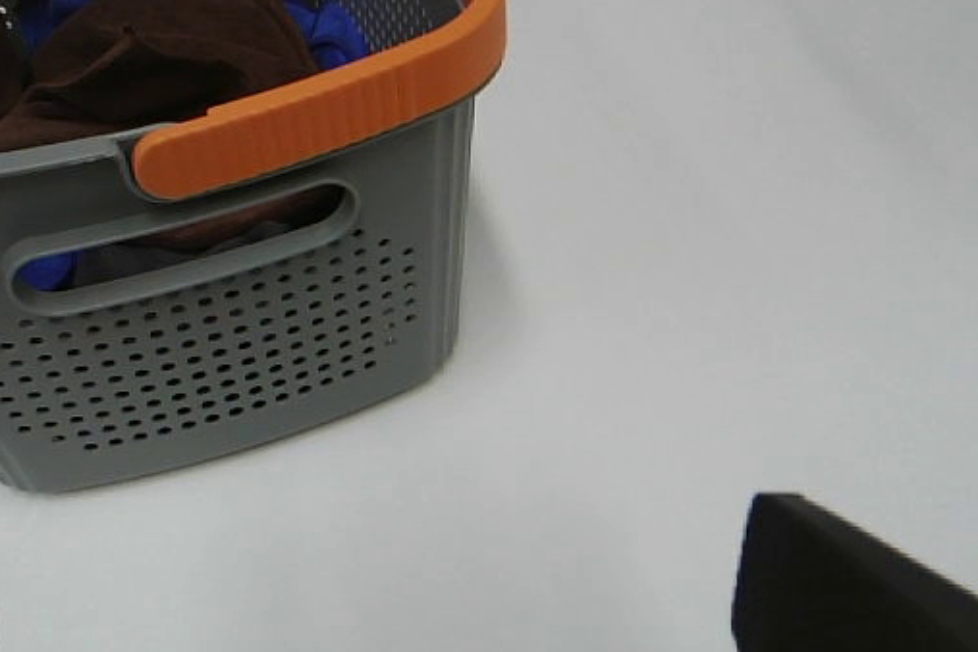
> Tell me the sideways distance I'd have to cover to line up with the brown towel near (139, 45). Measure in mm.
About 97 mm to the left.
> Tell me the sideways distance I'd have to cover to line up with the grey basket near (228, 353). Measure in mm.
About 47 mm to the left.
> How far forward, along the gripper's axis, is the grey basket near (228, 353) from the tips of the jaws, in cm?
Around 24.5 cm forward.
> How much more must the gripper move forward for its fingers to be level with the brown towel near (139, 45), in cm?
Something like 36.8 cm.
